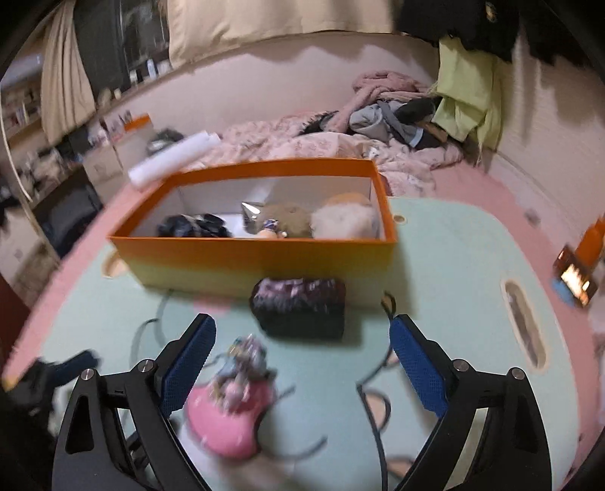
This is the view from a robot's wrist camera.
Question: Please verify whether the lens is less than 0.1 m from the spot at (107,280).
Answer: no

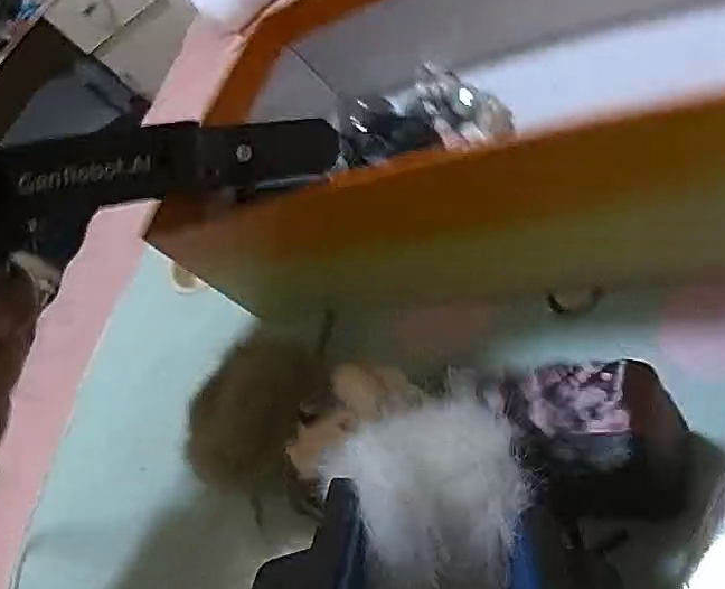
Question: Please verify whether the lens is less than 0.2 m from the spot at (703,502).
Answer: yes

